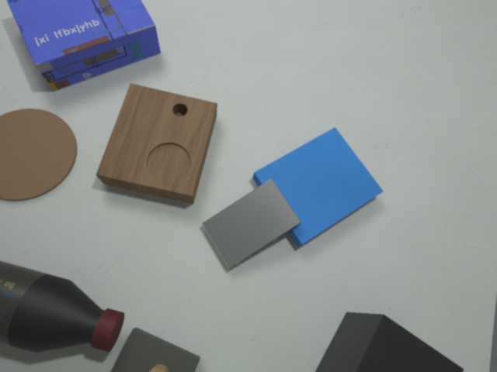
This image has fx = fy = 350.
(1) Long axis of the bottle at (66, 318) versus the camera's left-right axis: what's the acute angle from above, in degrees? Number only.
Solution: 15
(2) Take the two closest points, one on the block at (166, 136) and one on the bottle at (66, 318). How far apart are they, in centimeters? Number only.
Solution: 9.2
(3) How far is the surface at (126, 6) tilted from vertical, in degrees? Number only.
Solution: 90
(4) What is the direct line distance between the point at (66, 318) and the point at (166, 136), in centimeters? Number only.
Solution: 17.5
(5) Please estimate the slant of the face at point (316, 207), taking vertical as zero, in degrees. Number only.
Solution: 90
